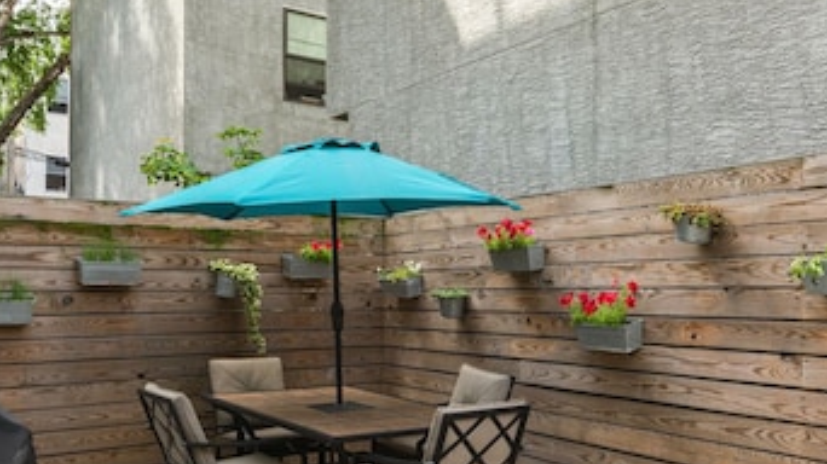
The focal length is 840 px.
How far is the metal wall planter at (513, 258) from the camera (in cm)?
475.4
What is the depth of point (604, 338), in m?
4.117
